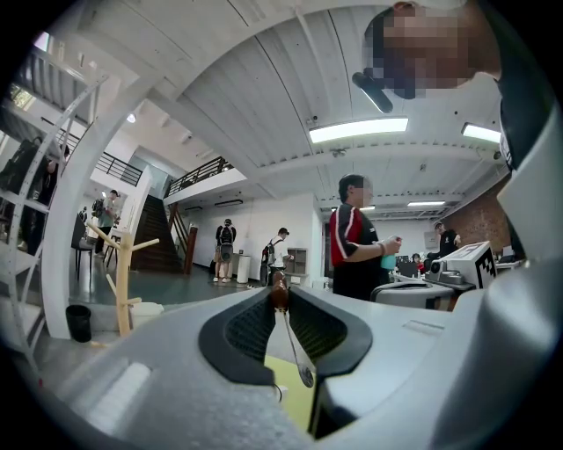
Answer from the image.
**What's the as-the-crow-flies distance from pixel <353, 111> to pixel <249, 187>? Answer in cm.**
322.2 cm

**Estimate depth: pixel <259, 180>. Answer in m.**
3.078 m

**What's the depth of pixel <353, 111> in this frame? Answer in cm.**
140.4 cm

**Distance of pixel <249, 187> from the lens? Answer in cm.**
388.5 cm

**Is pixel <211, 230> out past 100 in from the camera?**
yes

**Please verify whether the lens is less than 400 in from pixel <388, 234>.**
yes

